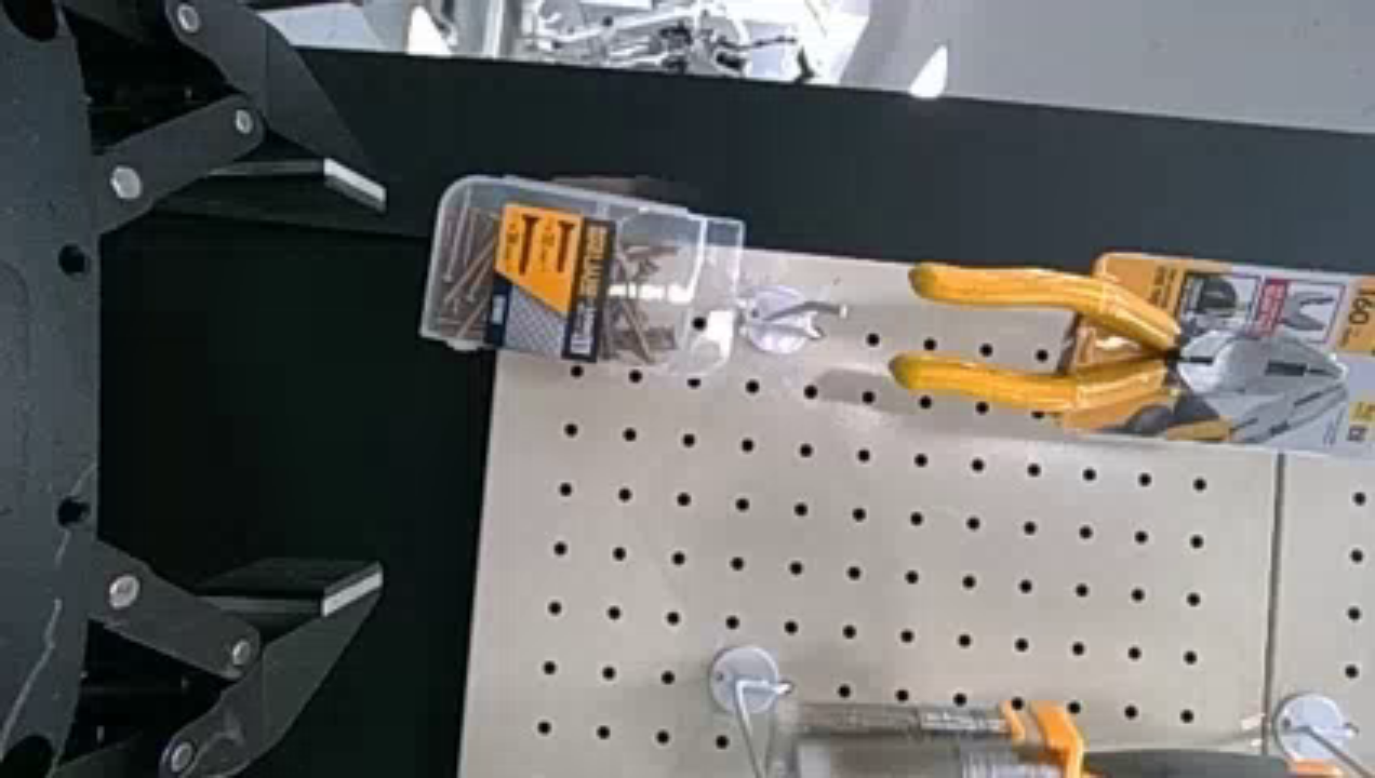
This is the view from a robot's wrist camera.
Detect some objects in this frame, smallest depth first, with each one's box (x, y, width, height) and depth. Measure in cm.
1. yellow handled pliers: [889, 263, 457, 149]; 26.0 cm
2. white pegboard hook: [707, 645, 88, 133]; 33.9 cm
3. white pegboard hook: [1274, 694, 101, 84]; 34.9 cm
4. beige pegboard: [460, 253, 814, 525]; 35.1 cm
5. white pegboard hook: [743, 285, 107, 68]; 35.2 cm
6. beige pegboard: [1271, 454, 104, 308]; 35.5 cm

